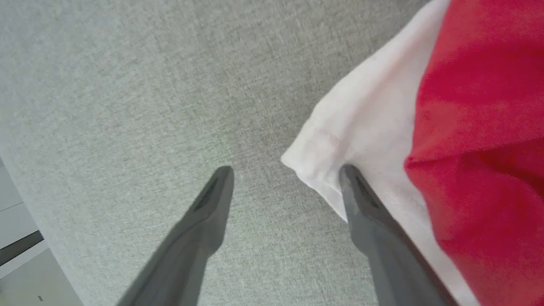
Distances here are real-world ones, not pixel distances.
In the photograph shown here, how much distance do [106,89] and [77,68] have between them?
21 millimetres

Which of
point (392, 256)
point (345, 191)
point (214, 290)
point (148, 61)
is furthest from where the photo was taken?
point (214, 290)

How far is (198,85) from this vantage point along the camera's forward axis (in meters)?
0.12

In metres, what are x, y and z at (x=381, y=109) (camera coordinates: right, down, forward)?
(0.038, -0.015, 0.089)

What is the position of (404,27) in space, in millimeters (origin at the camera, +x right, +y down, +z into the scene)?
(45, -43, 82)

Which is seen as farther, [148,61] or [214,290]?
[214,290]

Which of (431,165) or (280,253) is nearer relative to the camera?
(431,165)

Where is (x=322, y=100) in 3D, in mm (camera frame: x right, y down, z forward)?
(18, -19, 93)

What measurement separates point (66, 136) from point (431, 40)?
18.6cm

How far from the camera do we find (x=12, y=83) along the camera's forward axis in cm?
16.1

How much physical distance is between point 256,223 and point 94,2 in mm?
129

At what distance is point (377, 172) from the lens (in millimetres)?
96

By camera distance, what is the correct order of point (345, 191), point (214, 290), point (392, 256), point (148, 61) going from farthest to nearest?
point (214, 290), point (148, 61), point (345, 191), point (392, 256)

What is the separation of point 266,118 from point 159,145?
59 mm

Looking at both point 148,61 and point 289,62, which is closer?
point 289,62

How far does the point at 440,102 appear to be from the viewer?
7.5cm

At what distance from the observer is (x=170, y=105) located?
0.409ft

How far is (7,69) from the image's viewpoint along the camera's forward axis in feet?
0.53

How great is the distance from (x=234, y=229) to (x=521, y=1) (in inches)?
5.33

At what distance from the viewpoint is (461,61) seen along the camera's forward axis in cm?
6.9

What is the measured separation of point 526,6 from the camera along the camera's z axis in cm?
5.8

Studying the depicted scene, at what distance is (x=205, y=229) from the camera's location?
78 millimetres

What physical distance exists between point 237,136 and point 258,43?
41 mm
